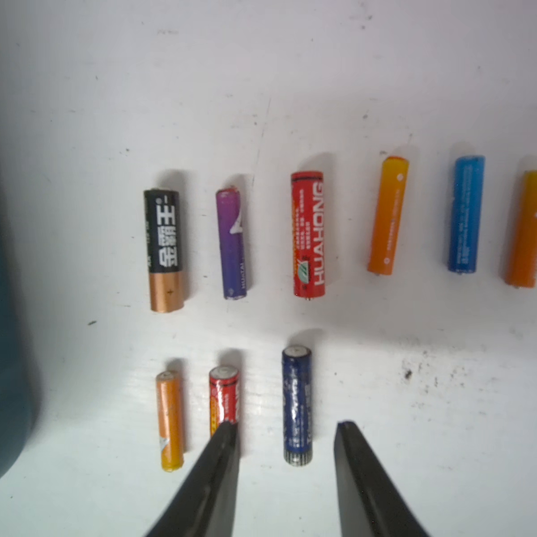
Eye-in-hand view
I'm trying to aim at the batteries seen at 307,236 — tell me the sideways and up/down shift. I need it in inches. 0.4 inches right, 1.8 inches up
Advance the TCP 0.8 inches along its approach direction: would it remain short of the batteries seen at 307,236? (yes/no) yes
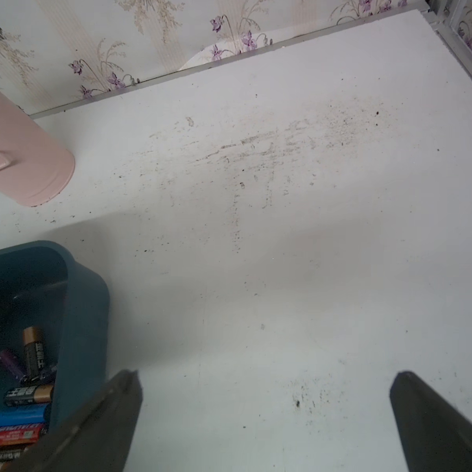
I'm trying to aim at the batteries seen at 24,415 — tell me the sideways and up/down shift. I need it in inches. 8.1 inches left, 5.8 inches down
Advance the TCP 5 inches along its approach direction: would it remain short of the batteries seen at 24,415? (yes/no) no
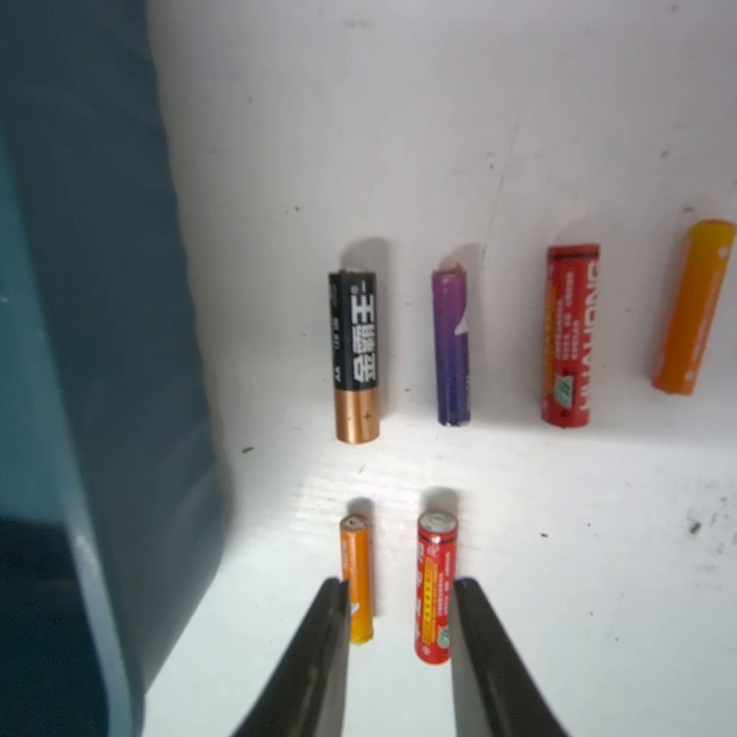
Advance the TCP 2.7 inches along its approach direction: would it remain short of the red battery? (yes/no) no
